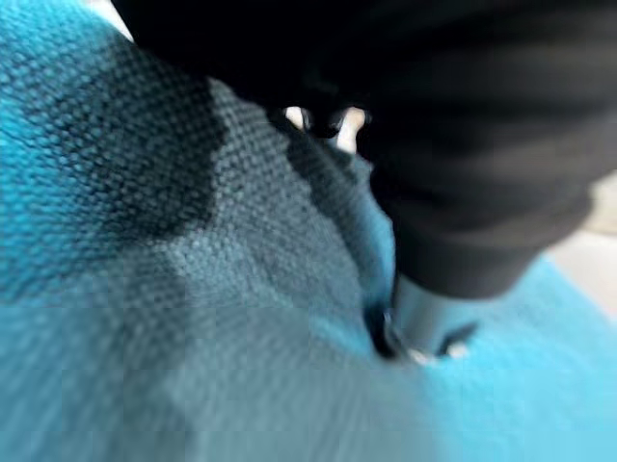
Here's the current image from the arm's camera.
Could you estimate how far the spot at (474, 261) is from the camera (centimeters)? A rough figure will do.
7 cm
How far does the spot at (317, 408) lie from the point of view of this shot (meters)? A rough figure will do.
0.09 m
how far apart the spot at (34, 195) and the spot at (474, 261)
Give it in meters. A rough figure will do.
0.12 m
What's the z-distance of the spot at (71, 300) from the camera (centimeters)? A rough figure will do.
8 cm
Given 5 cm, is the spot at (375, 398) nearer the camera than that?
No
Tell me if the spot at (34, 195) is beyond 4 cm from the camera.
Yes
